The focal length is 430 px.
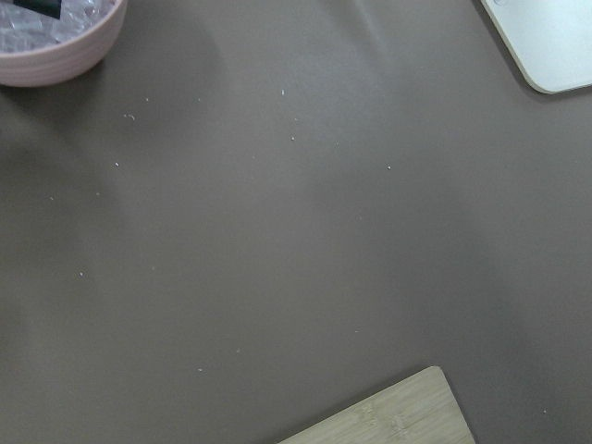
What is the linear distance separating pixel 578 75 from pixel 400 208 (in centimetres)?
37.4

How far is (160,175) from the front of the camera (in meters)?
0.42

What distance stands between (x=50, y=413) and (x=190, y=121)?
0.963 feet

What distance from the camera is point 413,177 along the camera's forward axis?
1.616 feet

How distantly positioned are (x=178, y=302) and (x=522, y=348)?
35.5 cm

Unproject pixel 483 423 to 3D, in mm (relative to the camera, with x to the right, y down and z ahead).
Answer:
(181, 192, 415)

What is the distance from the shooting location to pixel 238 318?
396mm

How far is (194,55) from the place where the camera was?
0.48 m

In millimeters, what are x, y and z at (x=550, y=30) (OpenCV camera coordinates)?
(376, -287, 633)

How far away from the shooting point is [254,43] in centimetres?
50.5

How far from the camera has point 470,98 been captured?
0.55 meters

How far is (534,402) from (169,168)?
43.6 centimetres

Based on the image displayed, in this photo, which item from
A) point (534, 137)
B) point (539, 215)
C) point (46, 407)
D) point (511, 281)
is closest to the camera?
point (46, 407)

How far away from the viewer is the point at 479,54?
585mm

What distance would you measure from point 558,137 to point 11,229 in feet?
2.09

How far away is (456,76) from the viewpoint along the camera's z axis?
0.56m

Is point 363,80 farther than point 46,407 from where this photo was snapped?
Yes

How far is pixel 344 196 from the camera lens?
46.4cm

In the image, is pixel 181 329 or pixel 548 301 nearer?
pixel 181 329

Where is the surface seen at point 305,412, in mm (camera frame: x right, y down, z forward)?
(8, 167, 382)

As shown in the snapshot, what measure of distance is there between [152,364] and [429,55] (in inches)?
19.44

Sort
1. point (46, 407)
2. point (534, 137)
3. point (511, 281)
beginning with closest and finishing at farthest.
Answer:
point (46, 407) < point (511, 281) < point (534, 137)

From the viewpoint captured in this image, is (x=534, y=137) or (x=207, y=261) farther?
(x=534, y=137)
